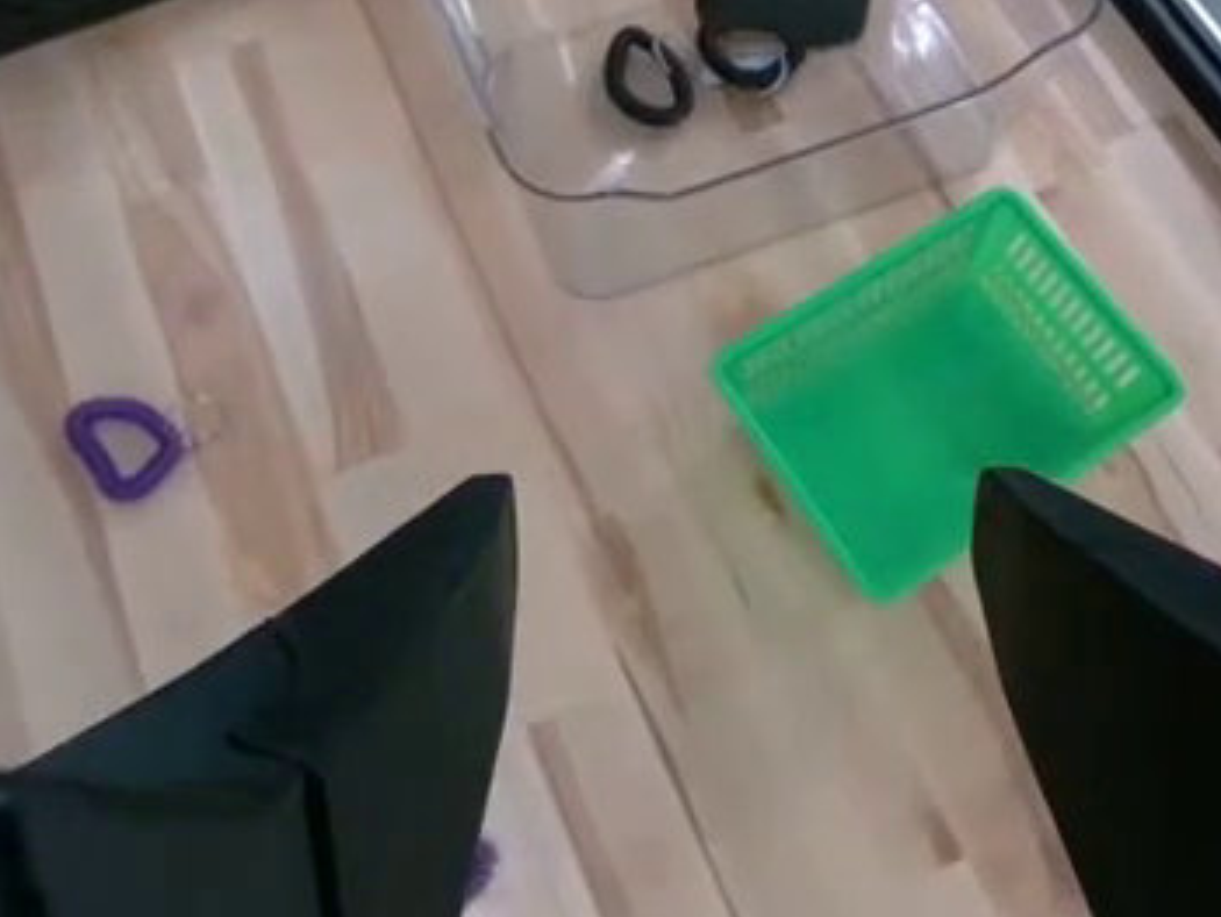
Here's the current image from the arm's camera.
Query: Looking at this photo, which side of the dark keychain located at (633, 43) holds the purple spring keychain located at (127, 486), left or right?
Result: Left.
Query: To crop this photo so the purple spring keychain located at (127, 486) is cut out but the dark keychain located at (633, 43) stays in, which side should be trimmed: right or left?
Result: Left.
